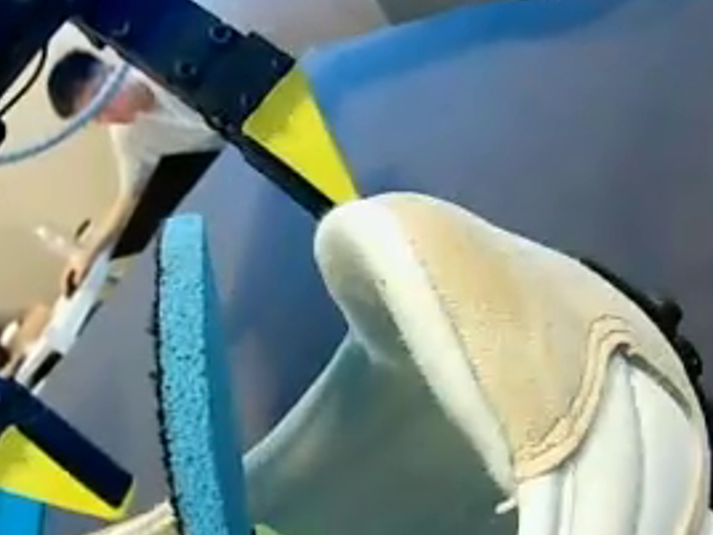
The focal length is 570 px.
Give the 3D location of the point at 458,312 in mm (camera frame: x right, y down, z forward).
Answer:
(13, 6, 72)

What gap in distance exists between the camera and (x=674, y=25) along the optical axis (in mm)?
251

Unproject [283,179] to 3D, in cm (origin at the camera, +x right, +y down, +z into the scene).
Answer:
(-1.6, -2.0, 12.4)

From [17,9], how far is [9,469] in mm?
111

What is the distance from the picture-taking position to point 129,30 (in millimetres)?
117

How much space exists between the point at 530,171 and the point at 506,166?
0.069 feet

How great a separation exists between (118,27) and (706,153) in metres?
0.213

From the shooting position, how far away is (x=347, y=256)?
8.7 cm

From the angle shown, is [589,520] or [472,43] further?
[472,43]

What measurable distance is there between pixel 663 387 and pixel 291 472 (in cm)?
8.1

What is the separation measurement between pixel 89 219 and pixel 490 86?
197.2 centimetres

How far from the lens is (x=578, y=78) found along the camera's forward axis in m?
0.292

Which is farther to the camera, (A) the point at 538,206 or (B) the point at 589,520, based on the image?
(A) the point at 538,206

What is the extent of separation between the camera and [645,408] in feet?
0.247

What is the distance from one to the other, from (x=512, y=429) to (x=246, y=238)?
0.481 meters

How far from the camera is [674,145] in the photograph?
0.210 metres

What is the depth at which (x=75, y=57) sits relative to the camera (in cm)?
140.3

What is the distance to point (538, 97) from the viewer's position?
310 mm

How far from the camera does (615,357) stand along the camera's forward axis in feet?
0.246

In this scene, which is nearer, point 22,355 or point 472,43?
point 472,43

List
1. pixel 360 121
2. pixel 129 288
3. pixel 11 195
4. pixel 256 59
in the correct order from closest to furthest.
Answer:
pixel 256 59 → pixel 360 121 → pixel 129 288 → pixel 11 195

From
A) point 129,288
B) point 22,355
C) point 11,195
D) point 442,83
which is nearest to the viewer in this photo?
point 442,83

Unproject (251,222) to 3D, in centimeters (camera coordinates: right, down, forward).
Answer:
(-10.3, -4.5, 55.2)
